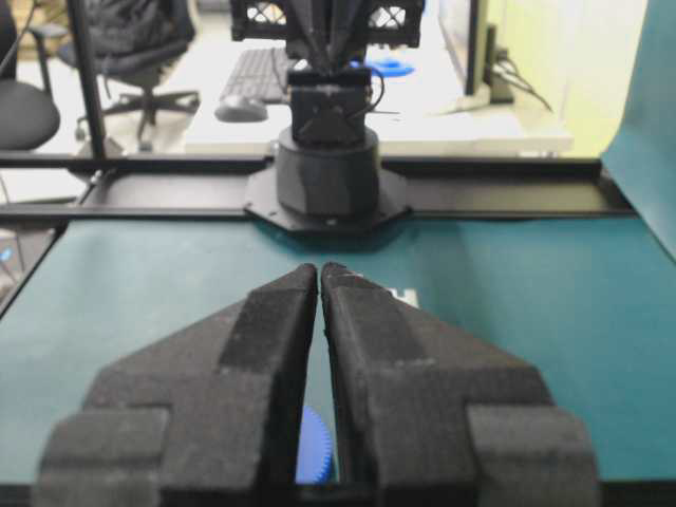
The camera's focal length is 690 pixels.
how much farther is the point at (198,181) compared to the point at (513,282)
Round it. Write numbers in words.
Nine inches.
What is the distance between the camera and the point at (203,153)? Round it. Write numbers in words.
Forty-one inches.
Is the point at (510,261) set back farther from the camera than the point at (169,389)?
Yep.
